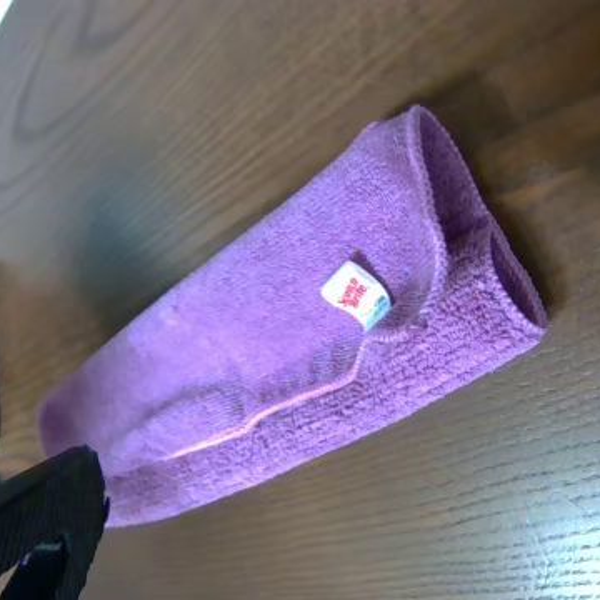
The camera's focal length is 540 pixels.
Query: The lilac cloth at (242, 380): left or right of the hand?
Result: Measured against the claw, the lilac cloth at (242, 380) lies left.
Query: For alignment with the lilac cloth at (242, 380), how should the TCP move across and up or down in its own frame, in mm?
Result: Aligning the claw with the lilac cloth at (242, 380) in the gripper's own frame takes 53 millimeters left and 61 millimeters down.
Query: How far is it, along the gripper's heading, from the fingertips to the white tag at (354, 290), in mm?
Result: The fingertips would draw even with the white tag at (354, 290) after a forward move of 108 millimeters.
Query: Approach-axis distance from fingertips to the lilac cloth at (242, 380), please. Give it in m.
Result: Only counting the approach direction, the lilac cloth at (242, 380) is forward of the fingertip plane by 0.129 meters.
